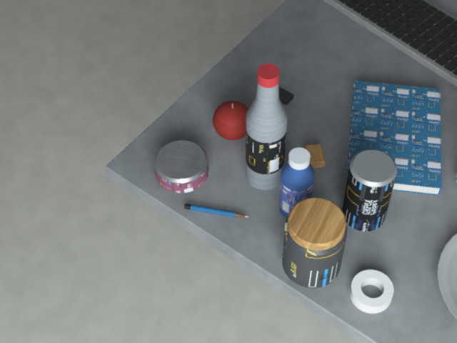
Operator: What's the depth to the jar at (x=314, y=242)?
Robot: 1.04 meters
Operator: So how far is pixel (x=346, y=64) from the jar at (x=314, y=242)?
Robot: 0.47 meters
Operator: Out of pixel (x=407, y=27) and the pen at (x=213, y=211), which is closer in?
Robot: the pen at (x=213, y=211)
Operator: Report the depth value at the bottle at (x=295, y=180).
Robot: 1.12 meters
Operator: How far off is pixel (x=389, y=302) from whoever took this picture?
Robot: 1.10 meters
